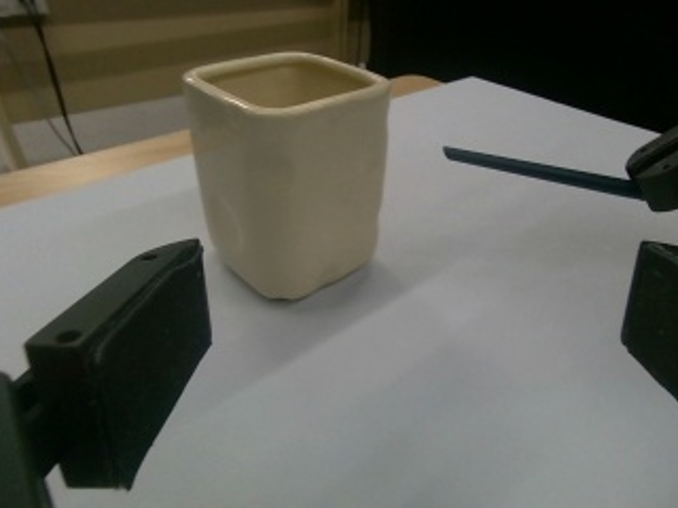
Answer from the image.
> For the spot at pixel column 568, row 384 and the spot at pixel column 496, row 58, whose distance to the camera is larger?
the spot at pixel column 496, row 58
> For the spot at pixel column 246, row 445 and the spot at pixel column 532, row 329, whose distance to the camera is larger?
the spot at pixel column 532, row 329
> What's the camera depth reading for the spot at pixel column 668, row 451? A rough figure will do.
approx. 185 mm
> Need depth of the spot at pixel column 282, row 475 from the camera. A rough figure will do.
approx. 179 mm
